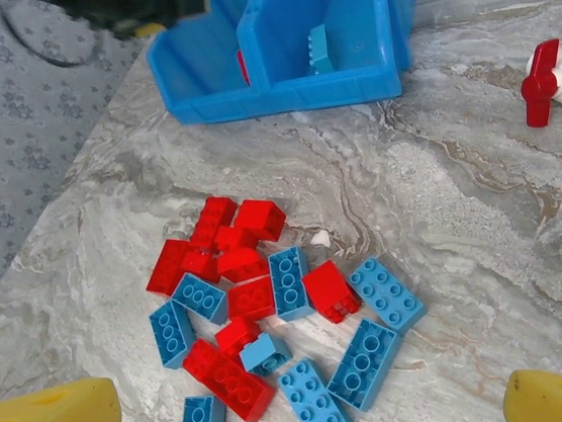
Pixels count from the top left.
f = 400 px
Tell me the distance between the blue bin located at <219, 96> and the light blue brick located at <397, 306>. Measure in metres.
0.333

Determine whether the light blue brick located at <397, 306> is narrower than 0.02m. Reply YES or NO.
NO

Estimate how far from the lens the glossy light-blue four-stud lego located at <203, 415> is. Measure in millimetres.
341

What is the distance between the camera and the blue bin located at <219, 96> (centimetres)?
47.9

